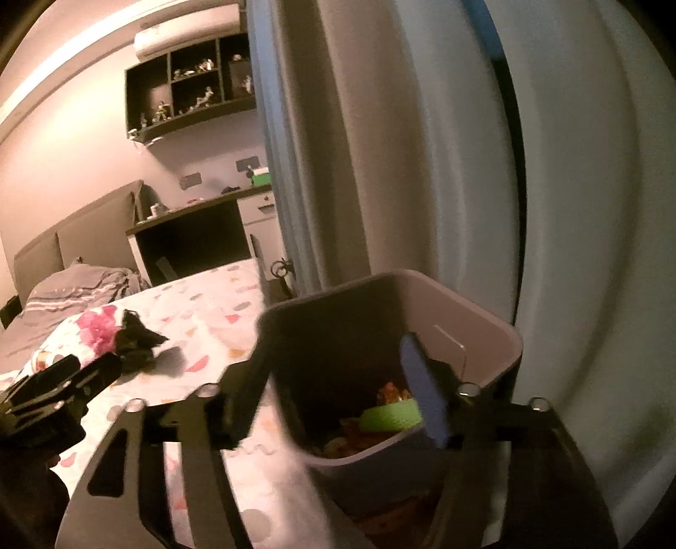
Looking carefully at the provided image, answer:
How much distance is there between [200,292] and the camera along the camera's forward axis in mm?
534

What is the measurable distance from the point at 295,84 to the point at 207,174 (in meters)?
1.683

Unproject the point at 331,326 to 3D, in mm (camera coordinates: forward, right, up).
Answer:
(367, -8, -70)

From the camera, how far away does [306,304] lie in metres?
0.347

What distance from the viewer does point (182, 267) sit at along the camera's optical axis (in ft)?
5.240

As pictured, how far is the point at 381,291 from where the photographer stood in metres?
0.383

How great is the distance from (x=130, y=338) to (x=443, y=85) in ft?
1.623

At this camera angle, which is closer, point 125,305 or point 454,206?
point 454,206

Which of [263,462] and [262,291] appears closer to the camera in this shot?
[263,462]

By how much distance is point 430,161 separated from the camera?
28.7 centimetres

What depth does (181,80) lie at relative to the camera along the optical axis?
1.131m

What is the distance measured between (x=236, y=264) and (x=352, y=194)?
15.32 inches

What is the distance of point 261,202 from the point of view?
1374mm

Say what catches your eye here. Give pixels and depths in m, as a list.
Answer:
- bin (486, 334): 0.242 m

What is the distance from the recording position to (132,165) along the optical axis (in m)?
1.430

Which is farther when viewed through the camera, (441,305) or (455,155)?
(441,305)

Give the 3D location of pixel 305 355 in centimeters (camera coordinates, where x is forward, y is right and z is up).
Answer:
(35.8, -4.4, -11.1)

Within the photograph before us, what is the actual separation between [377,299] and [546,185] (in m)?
0.282
